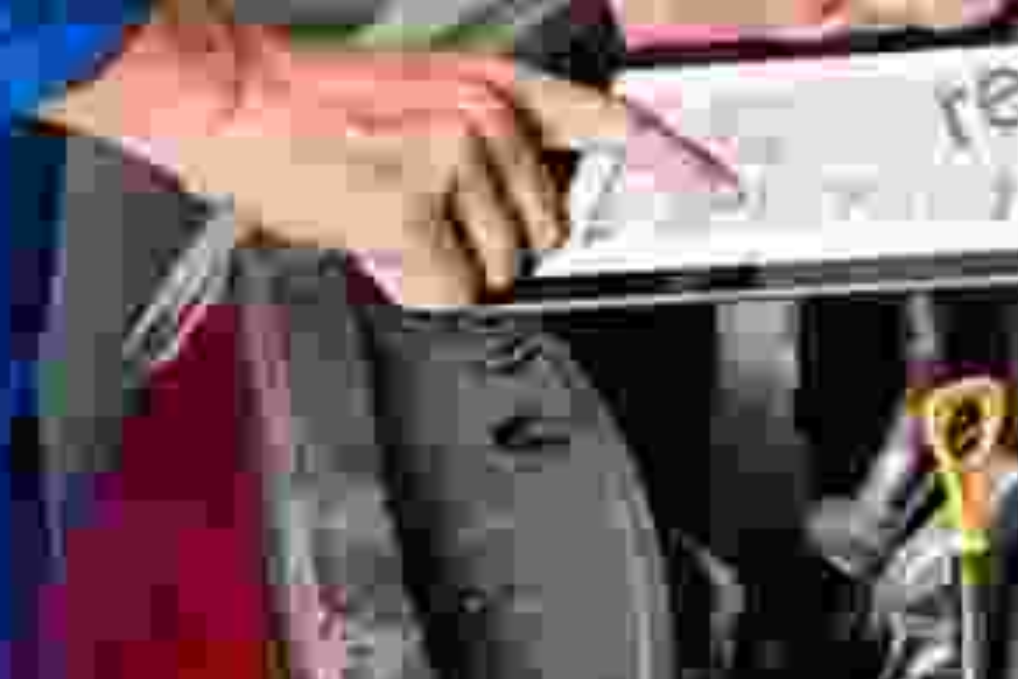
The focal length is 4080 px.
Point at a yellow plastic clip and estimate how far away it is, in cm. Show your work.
Position in the image: (967, 453)
Endpoints: (967, 379), (967, 554)
Size in pixels = 554 − 379 = 175 px
Actual size ≈ 6.7 cm
Distance = focal length × actual size / size in pixels = 4080 × 6.7 / 175 = 156.2 cm
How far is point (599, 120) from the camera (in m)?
1.571
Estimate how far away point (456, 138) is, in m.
1.533
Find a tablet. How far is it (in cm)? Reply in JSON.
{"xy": [883, 169], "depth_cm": 154.9}
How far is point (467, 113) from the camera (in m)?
1.541
